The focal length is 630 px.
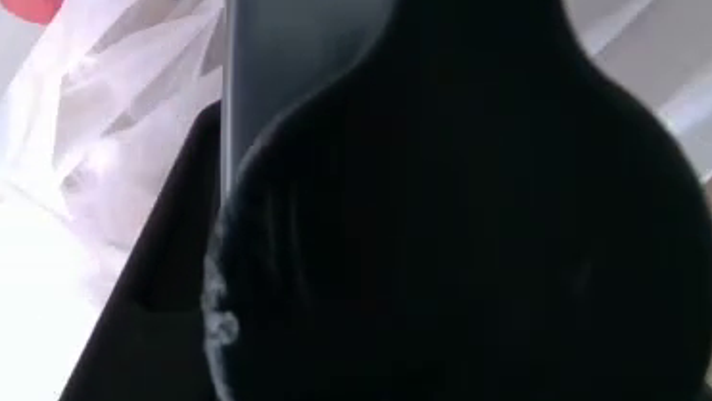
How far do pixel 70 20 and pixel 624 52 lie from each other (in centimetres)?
17.2

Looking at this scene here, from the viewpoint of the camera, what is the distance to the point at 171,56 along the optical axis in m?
0.236

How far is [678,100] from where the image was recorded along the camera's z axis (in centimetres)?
19.0

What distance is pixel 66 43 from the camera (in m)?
0.168

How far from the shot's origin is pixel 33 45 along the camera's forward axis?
159mm

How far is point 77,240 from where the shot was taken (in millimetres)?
164

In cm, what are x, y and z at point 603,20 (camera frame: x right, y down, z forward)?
(8.4, -6.2, 22.1)

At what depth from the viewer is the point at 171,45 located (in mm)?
236

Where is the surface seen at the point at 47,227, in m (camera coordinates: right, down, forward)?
(-0.079, 0.007, 0.155)

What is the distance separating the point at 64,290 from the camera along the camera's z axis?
6.42 inches

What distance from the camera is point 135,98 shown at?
235 millimetres

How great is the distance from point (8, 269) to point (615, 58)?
19.2cm

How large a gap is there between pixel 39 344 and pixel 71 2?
0.094 meters

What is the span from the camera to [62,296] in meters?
0.164

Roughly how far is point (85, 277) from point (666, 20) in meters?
0.193

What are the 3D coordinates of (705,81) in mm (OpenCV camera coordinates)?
(99, -34, 189)
